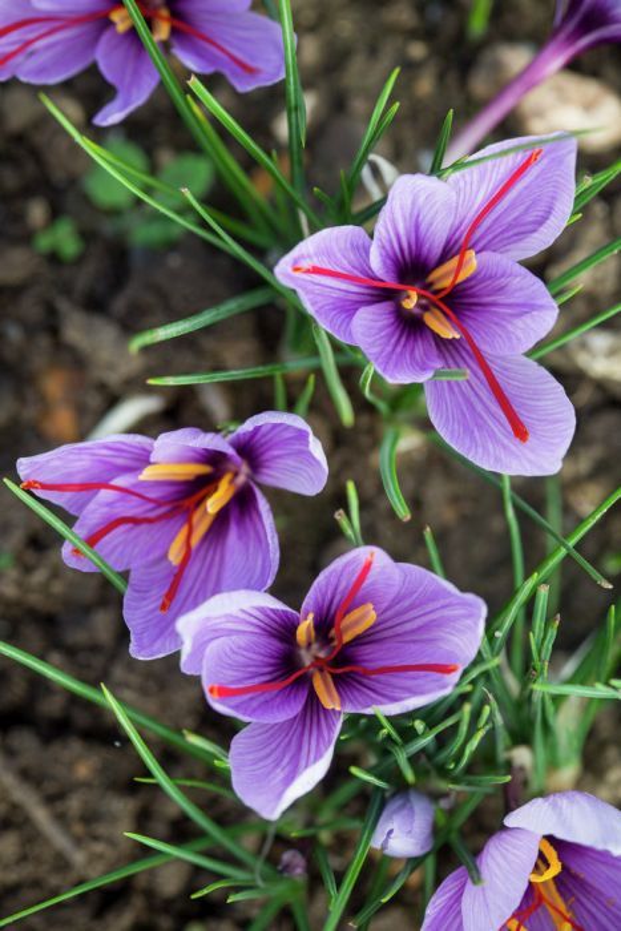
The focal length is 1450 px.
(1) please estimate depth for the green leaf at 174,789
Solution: 22.9 cm, roughly.
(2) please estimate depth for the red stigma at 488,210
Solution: 23.3 cm, roughly.
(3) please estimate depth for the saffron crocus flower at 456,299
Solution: 24.3 cm, roughly.
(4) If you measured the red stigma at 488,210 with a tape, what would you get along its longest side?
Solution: Maybe 2.8 cm.
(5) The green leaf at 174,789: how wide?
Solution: I'd put it at 0.2 cm.
